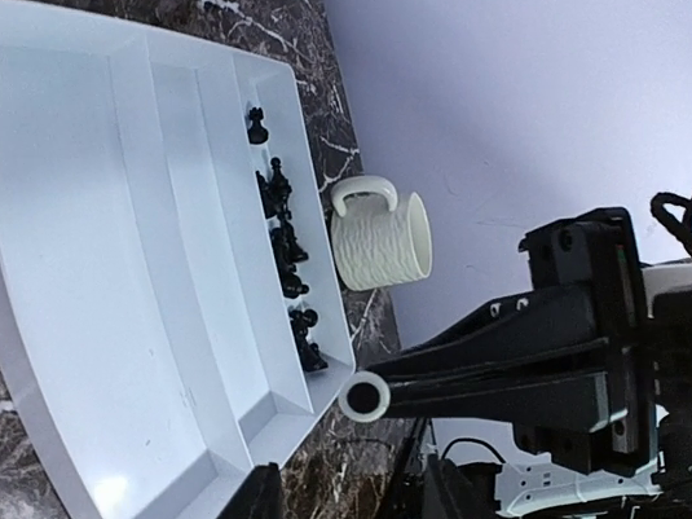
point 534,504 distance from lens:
41.7 cm
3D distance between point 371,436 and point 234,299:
28.9 cm
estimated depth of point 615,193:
54.4 cm
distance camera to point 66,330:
17.2 cm
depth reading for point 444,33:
56.4 cm
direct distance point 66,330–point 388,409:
14.5 cm
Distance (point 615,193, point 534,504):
42.2 cm
